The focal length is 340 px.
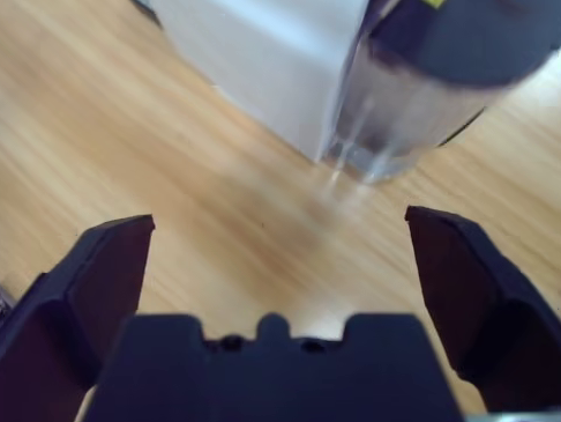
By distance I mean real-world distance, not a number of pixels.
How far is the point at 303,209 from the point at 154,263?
0.465 ft

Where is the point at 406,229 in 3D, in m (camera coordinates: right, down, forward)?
(0.110, 0.016, 0.302)

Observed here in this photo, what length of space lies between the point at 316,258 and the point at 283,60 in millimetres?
163

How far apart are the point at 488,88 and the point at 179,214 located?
24.7cm

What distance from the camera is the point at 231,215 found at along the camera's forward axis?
309 mm

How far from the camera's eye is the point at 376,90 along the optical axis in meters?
0.18

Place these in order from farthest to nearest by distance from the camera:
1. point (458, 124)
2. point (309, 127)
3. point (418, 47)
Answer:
point (309, 127)
point (458, 124)
point (418, 47)

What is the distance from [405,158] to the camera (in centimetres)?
25.2

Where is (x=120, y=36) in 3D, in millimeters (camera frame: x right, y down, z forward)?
(-158, -172, 346)

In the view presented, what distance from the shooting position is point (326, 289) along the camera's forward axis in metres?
0.29

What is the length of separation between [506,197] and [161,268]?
0.31 m

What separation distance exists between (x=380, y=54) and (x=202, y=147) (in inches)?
8.06

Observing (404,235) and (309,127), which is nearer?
(309,127)

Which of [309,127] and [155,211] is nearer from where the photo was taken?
[309,127]

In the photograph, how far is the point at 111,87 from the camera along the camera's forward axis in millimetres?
336

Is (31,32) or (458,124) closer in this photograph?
(458,124)

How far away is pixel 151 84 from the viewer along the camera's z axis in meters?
0.34

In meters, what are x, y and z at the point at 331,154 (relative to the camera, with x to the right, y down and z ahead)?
(0.043, -0.048, 0.295)

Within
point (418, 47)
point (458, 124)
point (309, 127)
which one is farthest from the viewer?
point (309, 127)

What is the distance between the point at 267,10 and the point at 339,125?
0.09 m

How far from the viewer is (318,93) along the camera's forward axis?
205mm

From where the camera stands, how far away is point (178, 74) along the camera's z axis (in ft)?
1.10

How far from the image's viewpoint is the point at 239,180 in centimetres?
31.5
